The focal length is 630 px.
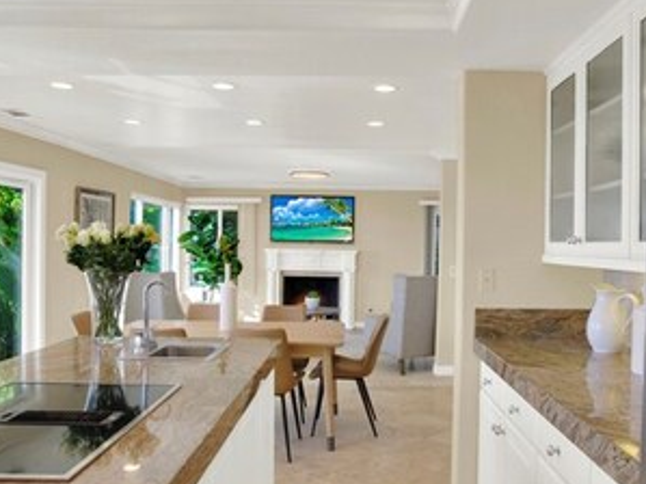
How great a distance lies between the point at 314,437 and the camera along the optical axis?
4420mm

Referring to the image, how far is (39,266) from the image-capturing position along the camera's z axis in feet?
17.8

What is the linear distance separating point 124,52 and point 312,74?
837mm

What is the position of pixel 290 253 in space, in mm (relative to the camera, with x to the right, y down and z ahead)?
(-475, 198, 10015)

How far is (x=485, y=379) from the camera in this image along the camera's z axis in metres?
2.68

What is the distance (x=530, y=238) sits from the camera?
2.86m

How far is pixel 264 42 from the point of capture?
8.45 ft

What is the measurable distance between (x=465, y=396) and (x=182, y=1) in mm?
2071

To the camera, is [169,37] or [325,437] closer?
[169,37]

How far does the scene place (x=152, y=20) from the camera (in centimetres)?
249

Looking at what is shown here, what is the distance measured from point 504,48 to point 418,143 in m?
2.94

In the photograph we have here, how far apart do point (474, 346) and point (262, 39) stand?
161cm

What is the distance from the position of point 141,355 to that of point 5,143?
131 inches

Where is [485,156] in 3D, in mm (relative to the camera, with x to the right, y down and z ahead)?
(760, -394, 2875)

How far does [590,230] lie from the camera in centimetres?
235

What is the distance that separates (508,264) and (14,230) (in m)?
4.16

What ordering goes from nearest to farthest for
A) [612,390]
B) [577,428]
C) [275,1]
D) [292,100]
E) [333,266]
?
[577,428], [612,390], [275,1], [292,100], [333,266]

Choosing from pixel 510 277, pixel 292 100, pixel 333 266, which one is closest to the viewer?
pixel 510 277

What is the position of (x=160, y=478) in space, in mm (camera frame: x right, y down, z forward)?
(-287, 426, 1143)

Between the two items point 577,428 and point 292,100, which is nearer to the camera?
point 577,428

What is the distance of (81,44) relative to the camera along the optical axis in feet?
9.03

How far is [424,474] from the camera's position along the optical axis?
364cm

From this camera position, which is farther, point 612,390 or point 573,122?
point 573,122
